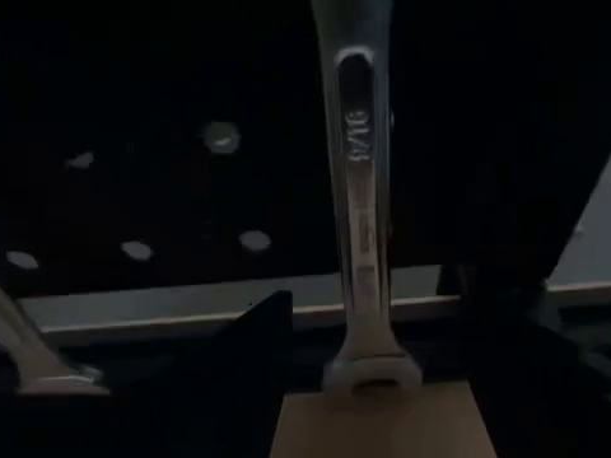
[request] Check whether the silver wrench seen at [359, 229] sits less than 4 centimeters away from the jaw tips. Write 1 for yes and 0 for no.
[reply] 1
